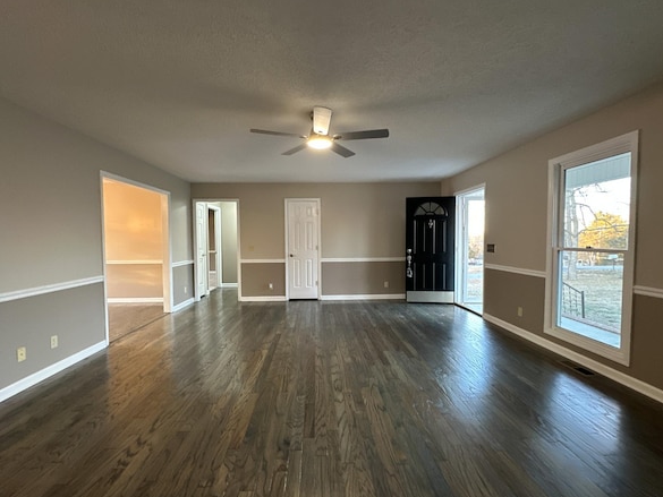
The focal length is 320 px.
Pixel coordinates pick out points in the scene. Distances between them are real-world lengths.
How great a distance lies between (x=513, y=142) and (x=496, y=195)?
0.92m

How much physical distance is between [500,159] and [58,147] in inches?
206

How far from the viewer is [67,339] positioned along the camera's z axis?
10.5 feet

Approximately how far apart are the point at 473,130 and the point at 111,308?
6406 mm

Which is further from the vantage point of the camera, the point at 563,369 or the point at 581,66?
the point at 563,369

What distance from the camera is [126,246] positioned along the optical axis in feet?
20.4

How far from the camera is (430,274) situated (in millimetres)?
6269

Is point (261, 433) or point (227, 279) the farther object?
point (227, 279)

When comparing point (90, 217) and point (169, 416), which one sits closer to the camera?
point (169, 416)

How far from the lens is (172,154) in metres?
4.34

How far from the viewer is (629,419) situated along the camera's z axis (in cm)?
226

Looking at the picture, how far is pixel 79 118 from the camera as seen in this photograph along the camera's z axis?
3022 mm

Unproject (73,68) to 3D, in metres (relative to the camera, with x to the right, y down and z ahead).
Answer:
(-1.73, -1.21, 2.16)

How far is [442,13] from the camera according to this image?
5.58ft

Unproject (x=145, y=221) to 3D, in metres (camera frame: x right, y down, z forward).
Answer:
(-3.57, -0.52, 6.18)

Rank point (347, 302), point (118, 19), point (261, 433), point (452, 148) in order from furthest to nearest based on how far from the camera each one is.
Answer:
point (347, 302) > point (452, 148) > point (261, 433) > point (118, 19)

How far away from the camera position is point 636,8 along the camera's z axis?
169 cm

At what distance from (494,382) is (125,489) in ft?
8.97

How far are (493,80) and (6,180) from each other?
3.88 meters

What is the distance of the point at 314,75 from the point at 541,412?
2.88 metres

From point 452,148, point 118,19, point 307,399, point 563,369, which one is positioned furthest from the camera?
point 452,148

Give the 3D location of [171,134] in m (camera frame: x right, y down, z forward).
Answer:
(-1.74, -1.24, 3.51)

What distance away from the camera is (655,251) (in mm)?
2566
